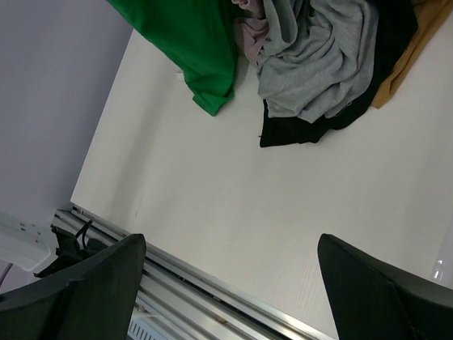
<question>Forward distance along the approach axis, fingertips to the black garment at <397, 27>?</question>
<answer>327 mm</answer>
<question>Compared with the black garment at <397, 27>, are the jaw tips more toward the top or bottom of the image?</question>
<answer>bottom</answer>
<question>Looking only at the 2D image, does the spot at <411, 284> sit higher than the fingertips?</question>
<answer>no</answer>
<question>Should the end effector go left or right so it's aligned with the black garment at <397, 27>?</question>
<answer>right</answer>
